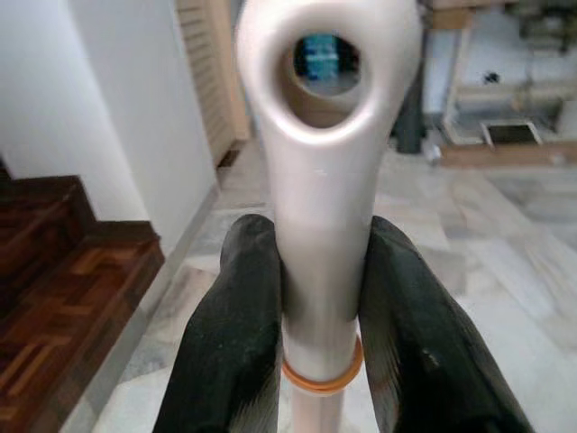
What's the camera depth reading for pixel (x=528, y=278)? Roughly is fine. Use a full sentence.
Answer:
From the lens, pixel (x=528, y=278) is about 109 centimetres away.
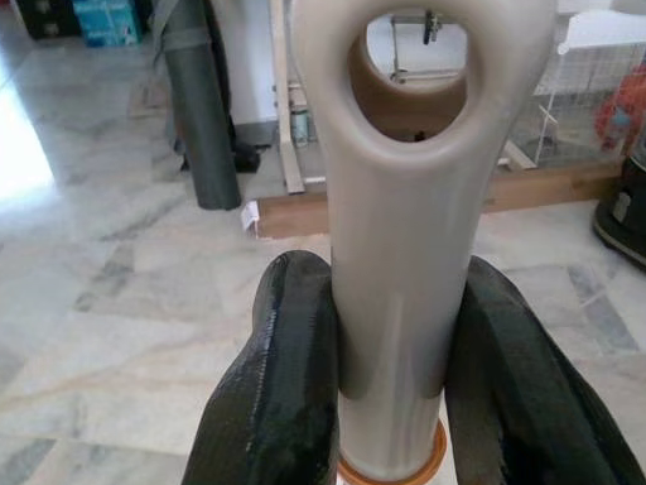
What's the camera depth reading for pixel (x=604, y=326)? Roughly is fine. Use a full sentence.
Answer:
From the lens, pixel (x=604, y=326) is about 108 centimetres away.
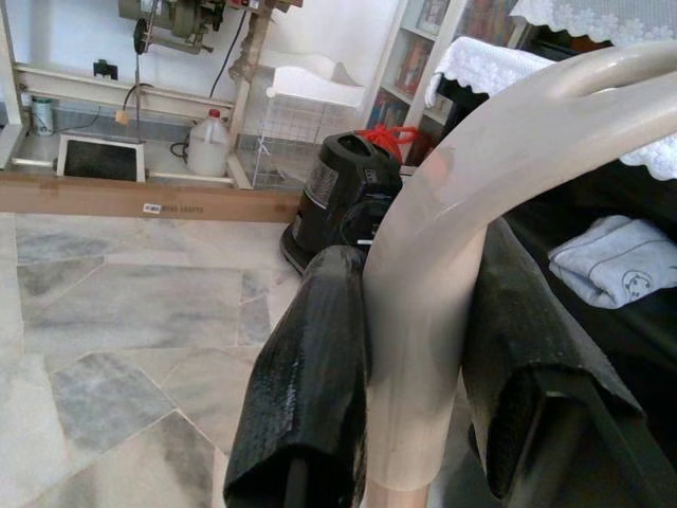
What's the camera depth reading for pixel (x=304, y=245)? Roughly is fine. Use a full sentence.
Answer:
From the lens, pixel (x=304, y=245) is about 126 centimetres away.
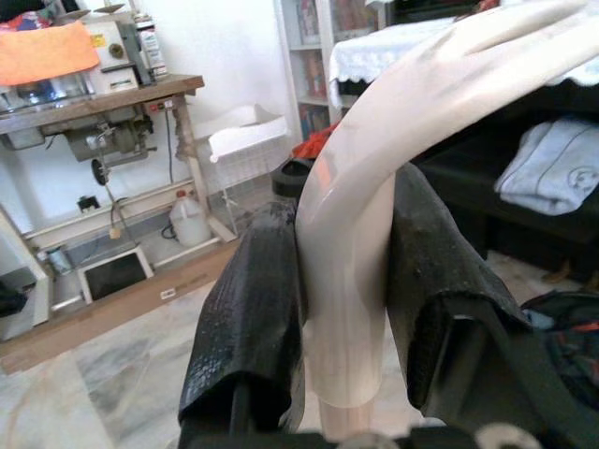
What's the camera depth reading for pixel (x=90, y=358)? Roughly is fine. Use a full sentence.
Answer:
From the lens, pixel (x=90, y=358) is about 116 centimetres away.
